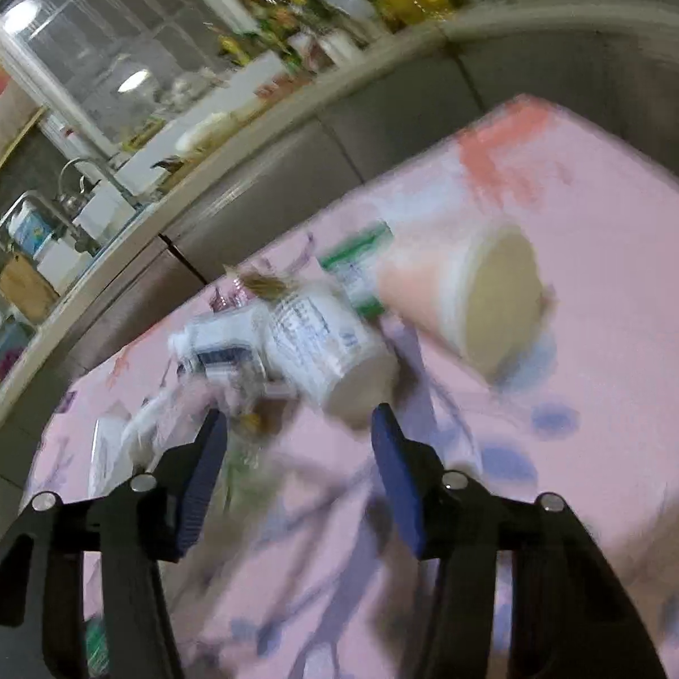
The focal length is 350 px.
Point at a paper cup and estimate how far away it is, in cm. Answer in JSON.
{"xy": [340, 363], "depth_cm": 16.8}
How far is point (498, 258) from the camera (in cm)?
13.4
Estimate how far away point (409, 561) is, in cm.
13.2
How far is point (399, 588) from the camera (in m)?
0.126
